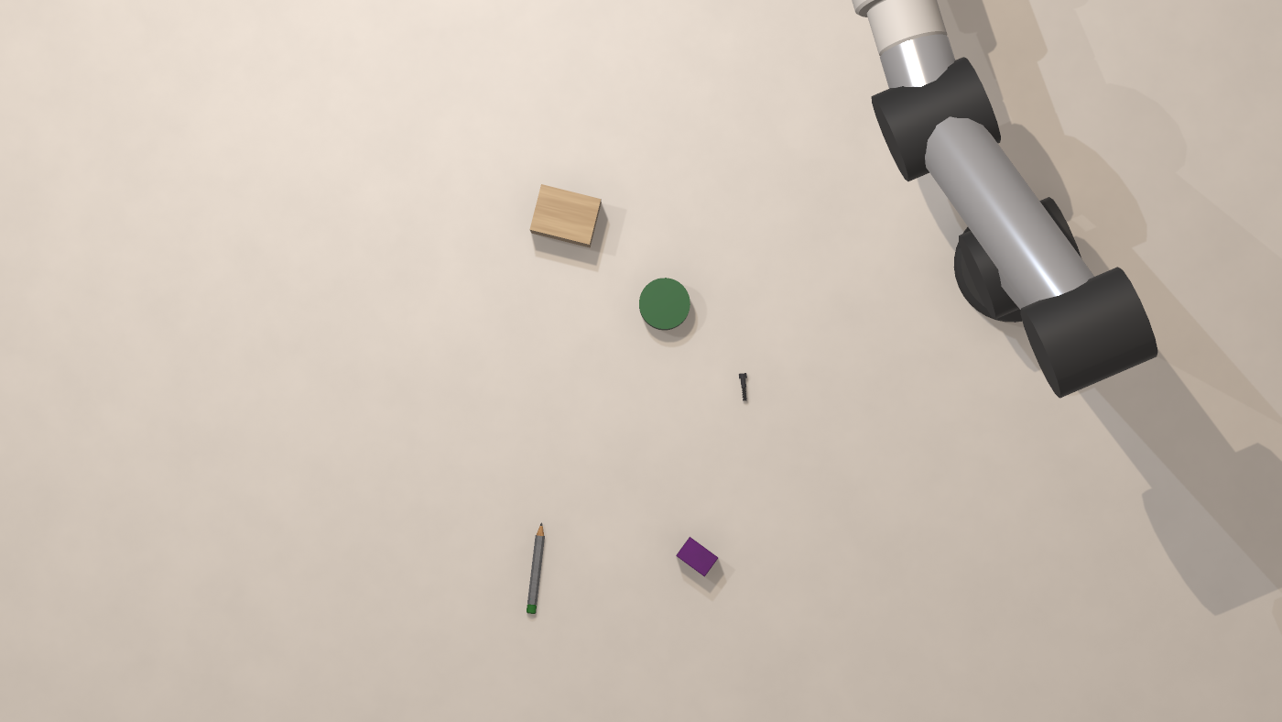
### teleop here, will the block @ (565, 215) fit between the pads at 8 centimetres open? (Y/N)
Y

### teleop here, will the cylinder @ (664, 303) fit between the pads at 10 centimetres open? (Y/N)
Y

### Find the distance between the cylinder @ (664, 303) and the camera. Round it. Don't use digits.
Three hundred twenty-one centimetres

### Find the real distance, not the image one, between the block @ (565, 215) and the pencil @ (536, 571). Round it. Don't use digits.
Thirty-four centimetres

